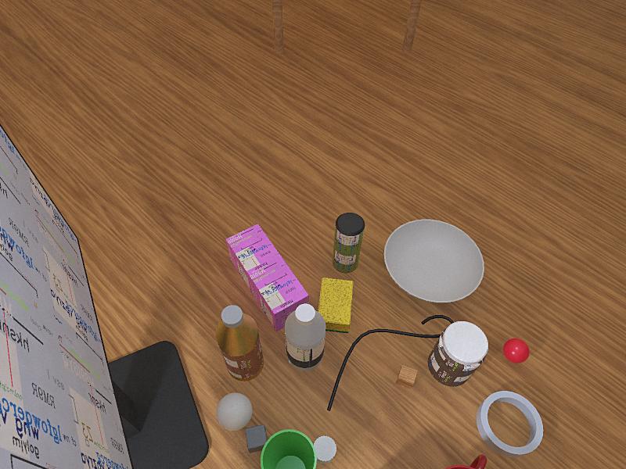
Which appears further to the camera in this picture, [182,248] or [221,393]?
[182,248]

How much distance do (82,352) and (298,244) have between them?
19.52 inches

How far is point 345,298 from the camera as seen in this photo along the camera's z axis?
847 millimetres

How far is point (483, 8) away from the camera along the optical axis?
5.051 feet

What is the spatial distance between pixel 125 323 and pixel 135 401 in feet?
0.51

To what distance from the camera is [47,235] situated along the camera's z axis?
594mm

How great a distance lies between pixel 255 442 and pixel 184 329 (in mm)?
250

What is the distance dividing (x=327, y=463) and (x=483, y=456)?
0.23 m

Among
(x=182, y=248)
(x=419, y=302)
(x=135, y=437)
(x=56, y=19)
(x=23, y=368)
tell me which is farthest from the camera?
(x=56, y=19)

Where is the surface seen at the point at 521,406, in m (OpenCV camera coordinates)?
(0.343, 0.283, 0.762)

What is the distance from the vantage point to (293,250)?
954 millimetres

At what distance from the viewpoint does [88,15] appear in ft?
4.85

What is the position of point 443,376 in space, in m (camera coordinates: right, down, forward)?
(0.216, 0.235, 0.768)

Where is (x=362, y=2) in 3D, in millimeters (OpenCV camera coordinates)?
(166, -775, 1549)

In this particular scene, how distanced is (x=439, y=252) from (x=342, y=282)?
0.23 metres

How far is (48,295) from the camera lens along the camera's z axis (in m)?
0.50

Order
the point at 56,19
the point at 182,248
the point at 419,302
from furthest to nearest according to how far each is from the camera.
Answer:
1. the point at 56,19
2. the point at 182,248
3. the point at 419,302

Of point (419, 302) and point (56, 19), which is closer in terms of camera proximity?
point (419, 302)

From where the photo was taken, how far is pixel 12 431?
1.037 feet

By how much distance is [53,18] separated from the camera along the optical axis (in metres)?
1.46

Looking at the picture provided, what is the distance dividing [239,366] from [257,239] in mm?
247

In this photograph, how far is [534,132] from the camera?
3.870 ft

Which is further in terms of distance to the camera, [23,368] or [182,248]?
[182,248]
